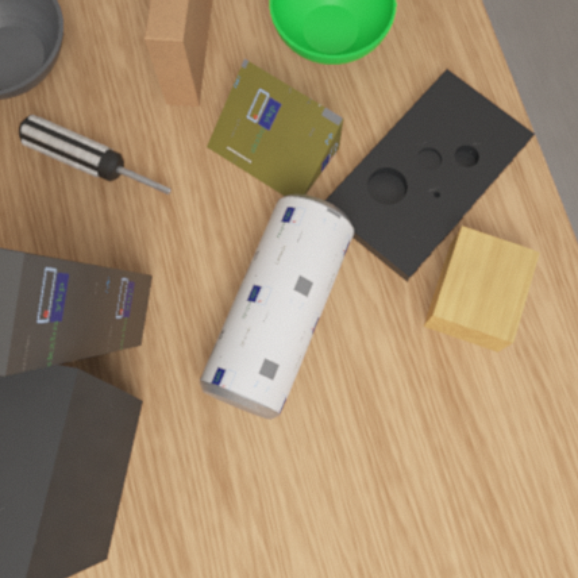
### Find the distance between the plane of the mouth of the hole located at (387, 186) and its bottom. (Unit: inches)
approx. 0.4 inches

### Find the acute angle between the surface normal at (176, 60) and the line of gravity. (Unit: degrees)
approx. 90 deg

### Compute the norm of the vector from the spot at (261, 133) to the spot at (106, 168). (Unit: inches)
approx. 4.2 inches

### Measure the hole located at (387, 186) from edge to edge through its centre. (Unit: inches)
approx. 1.1 inches

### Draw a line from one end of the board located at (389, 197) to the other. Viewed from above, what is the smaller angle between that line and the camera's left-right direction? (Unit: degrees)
approx. 49 deg

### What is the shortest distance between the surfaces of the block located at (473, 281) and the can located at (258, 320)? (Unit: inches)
approx. 2.5 inches

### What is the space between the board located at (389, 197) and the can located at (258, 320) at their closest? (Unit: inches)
approx. 0.2 inches

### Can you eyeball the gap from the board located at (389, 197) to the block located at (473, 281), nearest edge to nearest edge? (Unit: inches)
approx. 0.2 inches

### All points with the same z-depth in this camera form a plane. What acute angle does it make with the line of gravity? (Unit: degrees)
approx. 74 deg

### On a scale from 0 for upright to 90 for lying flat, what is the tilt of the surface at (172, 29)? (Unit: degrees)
approx. 90 deg

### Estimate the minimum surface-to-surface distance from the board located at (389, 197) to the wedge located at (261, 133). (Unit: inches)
approx. 0.6 inches

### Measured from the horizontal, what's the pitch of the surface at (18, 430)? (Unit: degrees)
approx. 0 deg

